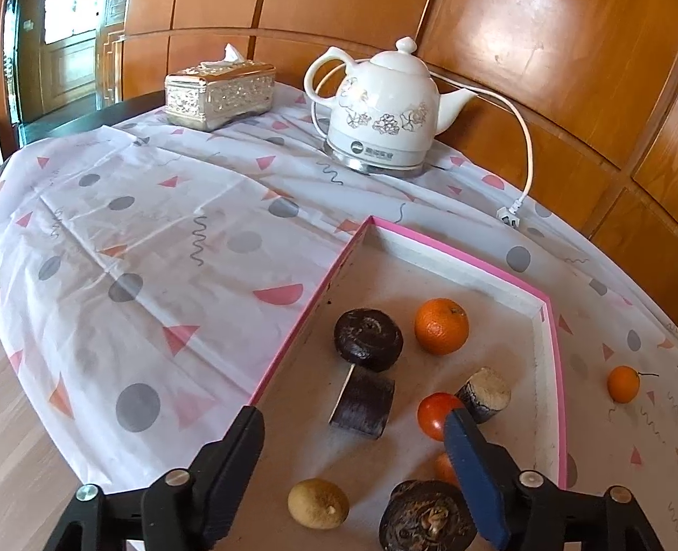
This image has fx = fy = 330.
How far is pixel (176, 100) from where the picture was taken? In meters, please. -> I'd say 0.454 m.
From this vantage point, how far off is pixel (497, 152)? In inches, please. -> The depth is 18.7 in.
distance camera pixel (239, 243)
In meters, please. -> The camera is 0.285 m from pixel (239, 243).
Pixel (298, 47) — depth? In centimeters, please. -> I'd say 57.3 cm.
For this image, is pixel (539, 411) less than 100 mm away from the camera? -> No.
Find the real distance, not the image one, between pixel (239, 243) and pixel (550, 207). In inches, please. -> Estimated: 18.9 in.
